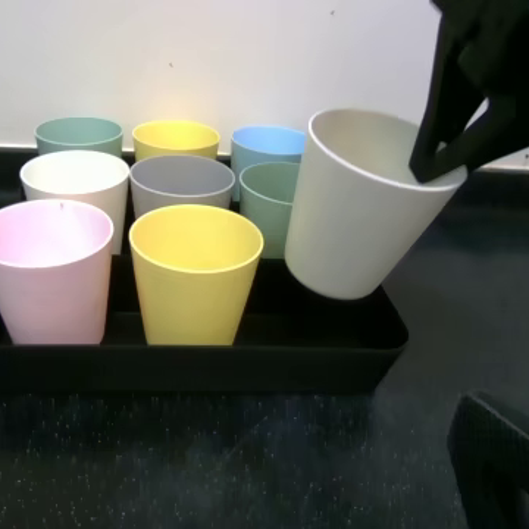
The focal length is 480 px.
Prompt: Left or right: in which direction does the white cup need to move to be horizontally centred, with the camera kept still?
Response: Left

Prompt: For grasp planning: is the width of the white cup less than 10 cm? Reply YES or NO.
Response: YES

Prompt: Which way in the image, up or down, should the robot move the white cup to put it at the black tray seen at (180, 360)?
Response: Down

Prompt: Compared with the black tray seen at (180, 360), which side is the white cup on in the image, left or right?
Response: Right

